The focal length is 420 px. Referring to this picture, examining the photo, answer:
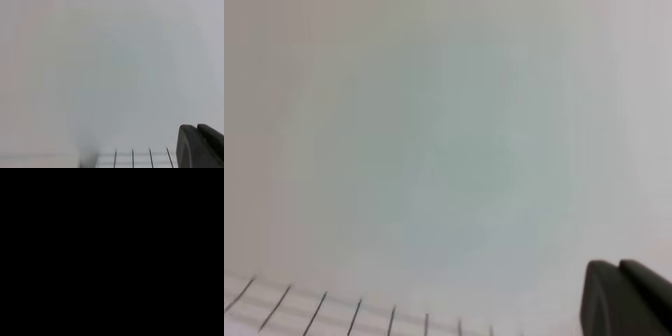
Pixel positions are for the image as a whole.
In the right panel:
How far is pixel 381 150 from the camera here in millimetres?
531

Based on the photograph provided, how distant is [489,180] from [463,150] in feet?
0.174

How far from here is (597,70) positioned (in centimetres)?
48.7

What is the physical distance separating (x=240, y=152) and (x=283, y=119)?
2.75 inches

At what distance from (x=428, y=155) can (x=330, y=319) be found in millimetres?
235

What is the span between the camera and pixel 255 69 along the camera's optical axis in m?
0.511

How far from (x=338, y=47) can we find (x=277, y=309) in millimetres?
320

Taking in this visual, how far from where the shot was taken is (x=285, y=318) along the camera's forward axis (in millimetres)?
504

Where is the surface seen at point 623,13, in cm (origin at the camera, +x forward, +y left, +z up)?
(47.1, -20.2, 18.3)

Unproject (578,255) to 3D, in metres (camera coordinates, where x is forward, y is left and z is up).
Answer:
(0.566, -0.184, -0.099)

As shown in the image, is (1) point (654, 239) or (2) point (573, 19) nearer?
(2) point (573, 19)

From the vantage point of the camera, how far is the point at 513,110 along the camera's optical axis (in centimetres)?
51.7

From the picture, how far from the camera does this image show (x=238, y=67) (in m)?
0.511

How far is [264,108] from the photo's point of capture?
0.521 metres

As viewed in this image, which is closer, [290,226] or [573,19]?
[573,19]

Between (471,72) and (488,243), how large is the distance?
223 mm

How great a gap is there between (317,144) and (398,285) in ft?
0.714

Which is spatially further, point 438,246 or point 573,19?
point 438,246

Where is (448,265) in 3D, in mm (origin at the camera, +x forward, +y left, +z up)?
(577, -11, -115)

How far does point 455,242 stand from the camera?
1.865ft

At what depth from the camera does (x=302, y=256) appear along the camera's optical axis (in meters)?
0.564
